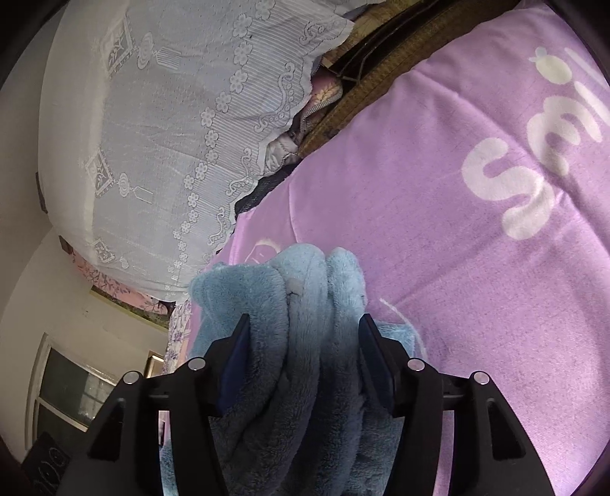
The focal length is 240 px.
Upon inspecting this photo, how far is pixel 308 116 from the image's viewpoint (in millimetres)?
424

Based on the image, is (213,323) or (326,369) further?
(213,323)

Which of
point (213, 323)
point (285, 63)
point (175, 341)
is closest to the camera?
point (213, 323)

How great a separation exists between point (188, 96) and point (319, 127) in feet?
1.016

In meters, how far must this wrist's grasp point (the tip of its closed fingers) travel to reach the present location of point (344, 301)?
0.027

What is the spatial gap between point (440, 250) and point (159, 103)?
0.640 m

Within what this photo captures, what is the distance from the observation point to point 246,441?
8.5 centimetres

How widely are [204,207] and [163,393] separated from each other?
680 millimetres

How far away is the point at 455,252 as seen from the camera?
11.3 cm

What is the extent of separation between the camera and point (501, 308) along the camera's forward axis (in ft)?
0.263

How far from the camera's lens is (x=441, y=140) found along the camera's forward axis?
134mm

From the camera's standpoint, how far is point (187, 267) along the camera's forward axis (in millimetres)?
866

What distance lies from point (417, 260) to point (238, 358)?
11.5 cm

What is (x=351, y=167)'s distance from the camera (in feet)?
0.727

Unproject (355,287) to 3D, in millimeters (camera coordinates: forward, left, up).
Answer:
(150, -31, -18)

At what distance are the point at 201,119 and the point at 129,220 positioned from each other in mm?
514

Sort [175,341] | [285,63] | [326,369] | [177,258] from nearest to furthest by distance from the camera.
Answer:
[326,369] < [285,63] < [177,258] < [175,341]

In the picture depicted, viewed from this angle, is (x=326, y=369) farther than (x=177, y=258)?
No

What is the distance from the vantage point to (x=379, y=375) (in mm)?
83

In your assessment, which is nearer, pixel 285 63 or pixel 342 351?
pixel 342 351

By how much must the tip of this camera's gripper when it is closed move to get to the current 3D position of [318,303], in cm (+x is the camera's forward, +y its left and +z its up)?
(0.5, -0.5, 1.2)

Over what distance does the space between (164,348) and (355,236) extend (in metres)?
1.977

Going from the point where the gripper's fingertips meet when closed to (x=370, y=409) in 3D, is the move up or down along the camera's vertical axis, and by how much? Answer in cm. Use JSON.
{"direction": "down", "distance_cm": 3.9}

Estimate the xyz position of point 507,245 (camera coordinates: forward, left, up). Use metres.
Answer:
(0.086, -0.100, 0.007)

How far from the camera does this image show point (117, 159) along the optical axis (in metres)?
0.507

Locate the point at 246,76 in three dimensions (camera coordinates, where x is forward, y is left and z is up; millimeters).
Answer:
(341, 118, 356)

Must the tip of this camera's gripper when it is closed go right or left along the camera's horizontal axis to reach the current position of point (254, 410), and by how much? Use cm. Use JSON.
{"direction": "left", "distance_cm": 2.6}
